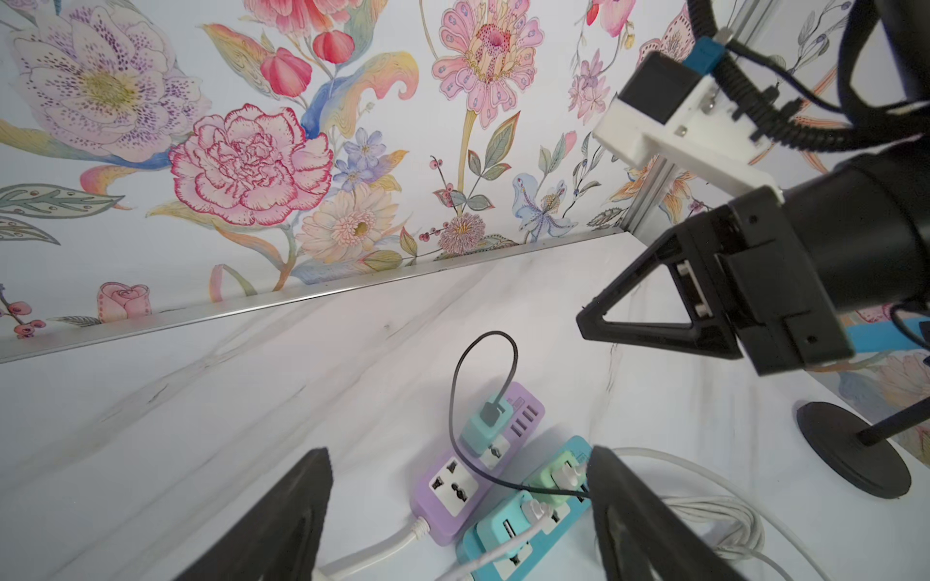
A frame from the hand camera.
Could you check whether the teal power strip at 550,537 is right or left of the gripper in this image?
[1] left
[2] right
Answer: 2
Should the gripper go up or down in the frame to retreat from the purple power strip at 437,503?
[1] down
[2] up
Answer: 2
if the gripper stays where it is, does the purple power strip at 437,503 have to go left to line up with it?
[1] No
[2] Yes
Answer: 1
